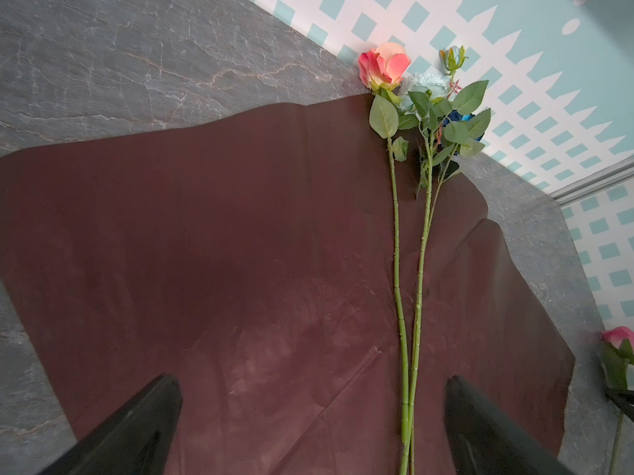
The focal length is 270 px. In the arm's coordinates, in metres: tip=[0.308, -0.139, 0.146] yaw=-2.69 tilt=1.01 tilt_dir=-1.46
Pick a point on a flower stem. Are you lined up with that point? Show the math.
Flower stem: pixel (399, 302)
Going straight down, the gripper lands at: (220, 386)
Gap right in the image ≈ 0.185 m
Gap up in the image ≈ 0.076 m
Image right, in the arm's axes = (cos(yaw), sin(yaw)) = (cos(-2.69), sin(-2.69)) = (-0.900, -0.436)
Image up, in the arm's axes = (-sin(yaw), cos(yaw)) = (0.436, -0.900)
Move = gap right × image right + gap up × image up = 0.185 × (-0.900, -0.436) + 0.076 × (0.436, -0.900) = (-0.133, -0.149) m
New position = tip + move = (0.308, -0.139) + (-0.133, -0.149) = (0.175, -0.288) m
Distance to move = √((-0.133)² + (-0.149)²) = 0.200 m
Lined up (within 0.02 m)? 0.200 ≥ 0.02, so no
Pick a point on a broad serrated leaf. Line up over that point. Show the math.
Broad serrated leaf: pixel (382, 119)
Going straight down, the gripper lands at: (220, 386)
Gap right in the image ≈ 0.182 m
Gap up in the image ≈ 0.322 m
Image right, in the arm's axes = (cos(yaw), sin(yaw)) = (cos(-2.69), sin(-2.69)) = (-0.900, -0.436)
Image up, in the arm's axes = (-sin(yaw), cos(yaw)) = (0.436, -0.900)
Move = gap right × image right + gap up × image up = 0.182 × (-0.900, -0.436) + 0.322 × (0.436, -0.900) = (-0.023, -0.369) m
New position = tip + move = (0.308, -0.139) + (-0.023, -0.369) = (0.285, -0.508) m
Distance to move = √((-0.023)² + (-0.369)²) = 0.370 m
Already lined up (within 0.02 m)? 0.370 ≥ 0.02, so no
